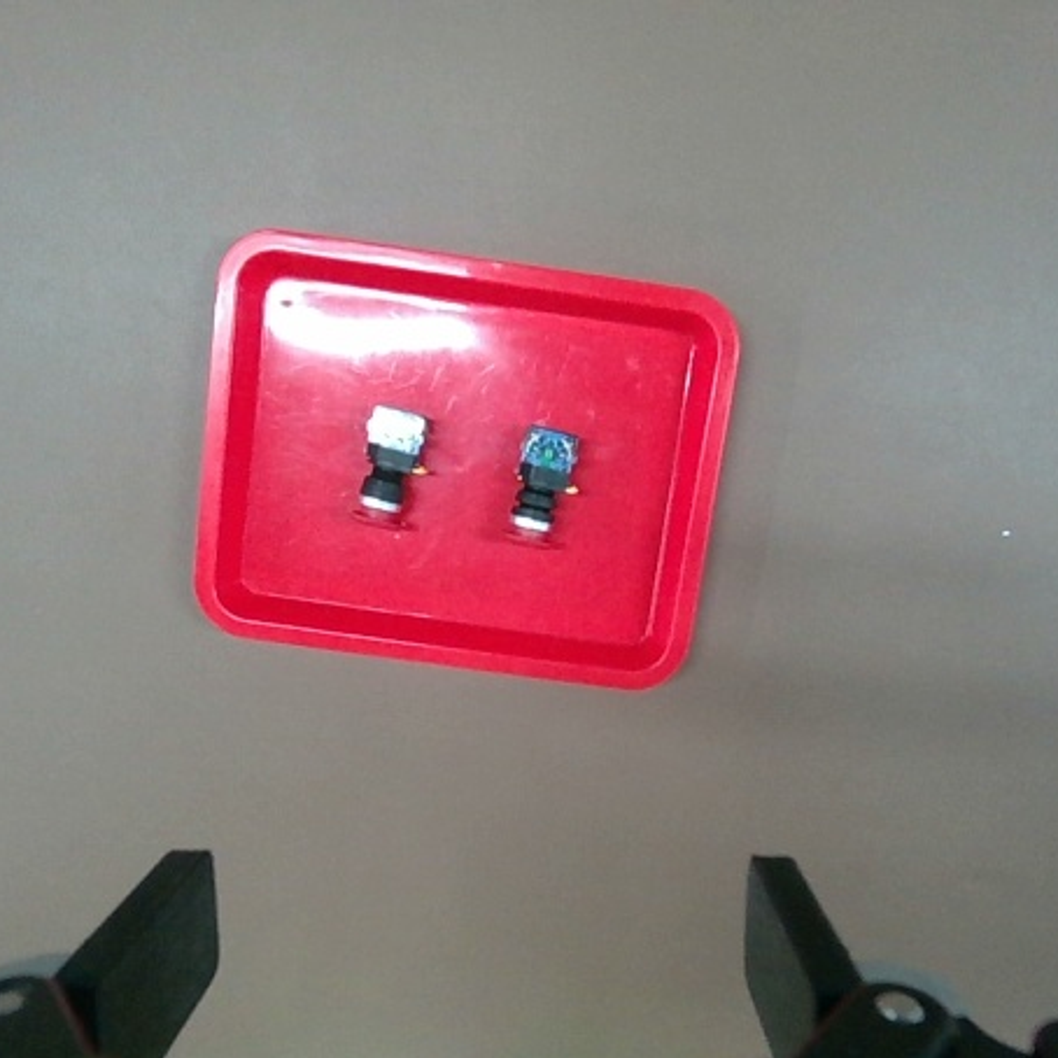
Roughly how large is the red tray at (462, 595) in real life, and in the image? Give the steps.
Real size ≈ 33.1 cm
Edges: (206, 426), (714, 498)
Size in the image = √((714 − 206)² + (498 − 426)²) = 513 px
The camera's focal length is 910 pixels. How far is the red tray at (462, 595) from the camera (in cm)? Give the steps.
Distance from the camera = focal length × real size / size in the image = 910 × 33.1 / 513 = 58.7 cm
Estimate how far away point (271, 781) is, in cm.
65.1
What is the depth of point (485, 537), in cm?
62.2
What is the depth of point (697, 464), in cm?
59.3
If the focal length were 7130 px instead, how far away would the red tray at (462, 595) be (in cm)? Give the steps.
Distance from the camera = focal length × real size / size in the image = 7130 × 33.1 / 513 = 460.0 cm
